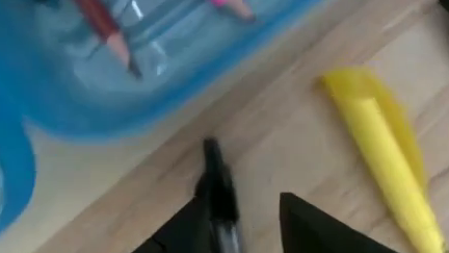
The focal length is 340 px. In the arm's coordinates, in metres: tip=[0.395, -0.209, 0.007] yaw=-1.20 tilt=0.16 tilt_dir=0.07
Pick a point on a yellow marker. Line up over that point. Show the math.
Yellow marker: pixel (390, 157)
Where the gripper would land: (239, 200)
Error right in the image ~ 0.048 m
Error up in the image ~ 0.015 m
Image right, in the arm's axes = (cos(yaw), sin(yaw)) = (cos(-1.20), sin(-1.20)) = (0.362, -0.932)
Image up, in the arm's axes = (-sin(yaw), cos(yaw)) = (0.932, 0.362)
Move = error right * image right + error up * image up = 0.048 * (0.362, -0.932) + 0.015 * (0.932, 0.362) = (0.031, -0.039) m
New position = tip + move = (0.395, -0.209) + (0.031, -0.039) = (0.426, -0.248) m
Distance to move = sqrt(0.031**2 + (-0.039)**2) = 0.050 m
Lined up before the move (within 0.02 m)? 0.050 >= 0.02, so no
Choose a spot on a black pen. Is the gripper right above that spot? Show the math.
Black pen: pixel (222, 219)
Where the gripper would land: (239, 200)
Error right in the image ~ -0.006 m
Error up in the image ~ -0.006 m
Image right, in the arm's axes = (cos(yaw), sin(yaw)) = (cos(-1.20), sin(-1.20)) = (0.362, -0.932)
Image up, in the arm's axes = (-sin(yaw), cos(yaw)) = (0.932, 0.362)
Move = error right * image right + error up * image up = -0.006 * (0.362, -0.932) + (-0.006) * (0.932, 0.362) = (-0.008, 0.003) m
New position = tip + move = (0.395, -0.209) + (-0.008, 0.003) = (0.387, -0.206) m
Distance to move = sqrt((-0.008)**2 + 0.003**2) = 0.009 m
Lined up (within 0.02 m)? 0.009 < 0.02, so yes
